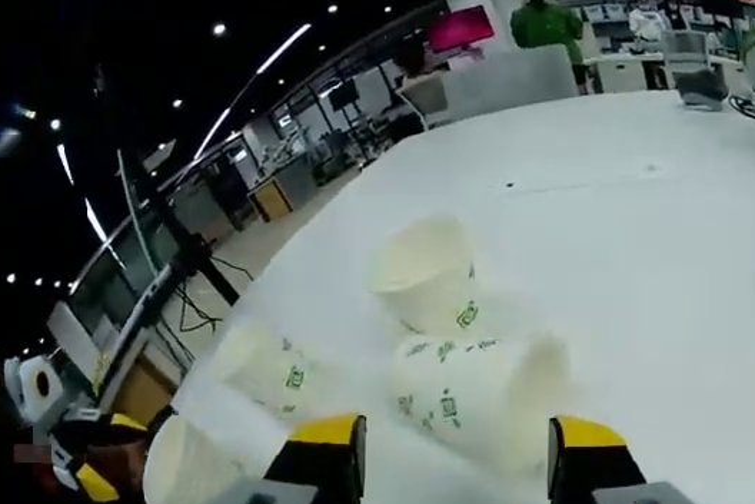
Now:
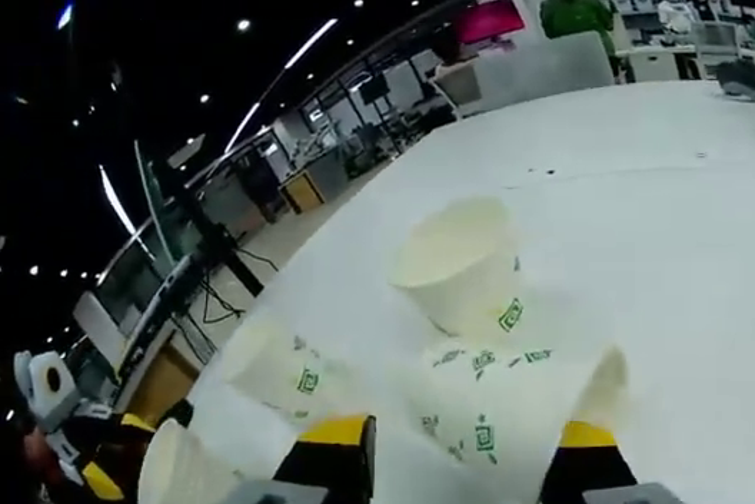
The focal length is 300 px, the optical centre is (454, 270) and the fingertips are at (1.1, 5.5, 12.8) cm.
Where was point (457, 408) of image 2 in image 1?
[426, 387]
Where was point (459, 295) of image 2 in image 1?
[424, 299]
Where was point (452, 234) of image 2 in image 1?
[419, 248]
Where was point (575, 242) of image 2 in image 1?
[530, 250]
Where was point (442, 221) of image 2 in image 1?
[411, 236]
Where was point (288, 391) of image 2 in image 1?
[277, 388]
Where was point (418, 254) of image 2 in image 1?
[389, 262]
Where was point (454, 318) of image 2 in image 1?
[420, 318]
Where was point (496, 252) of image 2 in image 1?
[456, 264]
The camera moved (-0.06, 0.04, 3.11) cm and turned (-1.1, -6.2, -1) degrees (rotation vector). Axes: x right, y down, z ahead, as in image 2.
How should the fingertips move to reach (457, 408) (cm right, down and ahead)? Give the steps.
Same point in image 1: (426, 387)
Lens distortion: too large to triangulate
Estimated depth ≈ 10.6 cm
Right of the camera ≈ 0.1 cm
Down from the camera ≈ 5.3 cm
From the fingertips = (right, down, depth) − fingertips = (0.1, 5.3, 10.6) − (1.1, 5.5, 12.8) = (-1.0, -0.2, -2.2) cm
Is that point where the fingertips would close? yes
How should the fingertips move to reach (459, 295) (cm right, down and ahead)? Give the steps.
Same point in image 1: (424, 299)
Lens distortion: small
Without the rotation = (424, 299) rotated by (1.1, 6.2, 1) degrees = (456, 293)
Disparity in x = 456 − 459 = -3 px, too small to triangulate
Estimated depth ≈ 13.9 cm
Right of the camera = (x − centre x) × depth / focal length = (459 − 454) × 13.9 / 300 = 0.2 cm
Down from the camera = (y − centre y) × depth / focal length = (295 − 270) × 13.9 / 300 = 1.2 cm
From the fingertips = (right, down, depth) − fingertips = (0.2, 1.2, 13.9) − (1.1, 5.5, 12.8) = (-0.9, -4.3, 1.1) cm
Is that point where the fingertips would close? no
